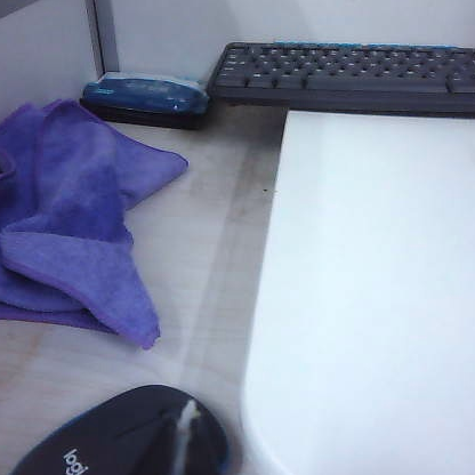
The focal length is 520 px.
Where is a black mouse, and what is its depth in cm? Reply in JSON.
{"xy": [107, 449], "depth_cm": 20.5}
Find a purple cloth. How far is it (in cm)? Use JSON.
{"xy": [49, 225], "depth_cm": 32.5}
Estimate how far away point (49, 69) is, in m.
0.465
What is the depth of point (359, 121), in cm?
41.2
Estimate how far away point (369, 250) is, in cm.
27.7
